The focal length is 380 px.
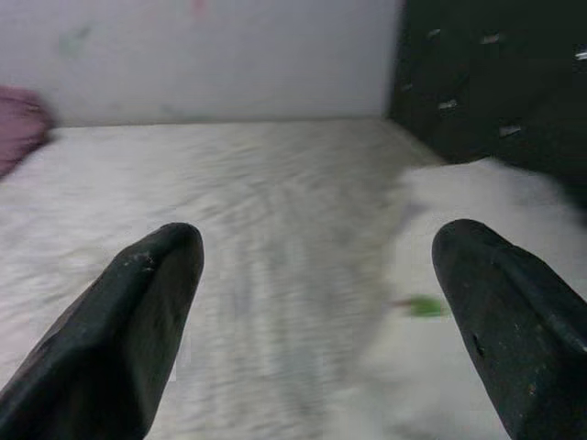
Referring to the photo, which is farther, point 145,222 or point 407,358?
point 145,222

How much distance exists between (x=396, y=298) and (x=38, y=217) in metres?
0.801

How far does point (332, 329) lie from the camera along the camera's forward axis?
0.570 metres

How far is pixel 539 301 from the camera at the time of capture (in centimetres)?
6.3

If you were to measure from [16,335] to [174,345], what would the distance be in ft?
2.028

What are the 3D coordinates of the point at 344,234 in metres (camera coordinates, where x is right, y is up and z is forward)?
(0.103, -0.029, 0.791)

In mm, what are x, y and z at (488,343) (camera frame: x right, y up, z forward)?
(40, -26, 78)

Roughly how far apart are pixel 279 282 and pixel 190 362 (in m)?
0.203

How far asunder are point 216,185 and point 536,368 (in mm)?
944

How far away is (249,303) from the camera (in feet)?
2.006

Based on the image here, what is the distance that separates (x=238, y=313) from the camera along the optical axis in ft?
1.946

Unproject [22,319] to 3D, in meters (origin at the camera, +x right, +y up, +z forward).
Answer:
(-0.422, -0.153, 0.581)

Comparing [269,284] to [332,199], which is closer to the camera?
[269,284]

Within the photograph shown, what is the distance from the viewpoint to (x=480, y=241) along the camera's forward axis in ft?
0.280

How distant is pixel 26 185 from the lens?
95.8 centimetres

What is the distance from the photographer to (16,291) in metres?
0.633

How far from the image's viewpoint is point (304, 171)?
104.7 cm

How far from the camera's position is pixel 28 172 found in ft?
3.351

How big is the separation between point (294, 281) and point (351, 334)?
14.4 cm

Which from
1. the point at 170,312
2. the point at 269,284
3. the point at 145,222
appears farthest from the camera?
the point at 145,222

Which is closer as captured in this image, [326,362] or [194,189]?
[326,362]

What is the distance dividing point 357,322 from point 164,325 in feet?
1.772

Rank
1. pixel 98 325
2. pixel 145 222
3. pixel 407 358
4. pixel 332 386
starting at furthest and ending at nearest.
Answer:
pixel 145 222 > pixel 332 386 > pixel 407 358 > pixel 98 325
